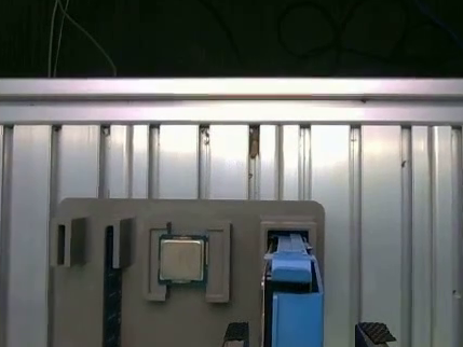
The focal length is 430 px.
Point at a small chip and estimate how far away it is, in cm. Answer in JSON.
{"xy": [182, 255], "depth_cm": 31.5}
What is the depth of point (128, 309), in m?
0.33
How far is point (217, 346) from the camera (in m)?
0.32
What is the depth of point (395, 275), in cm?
33.3
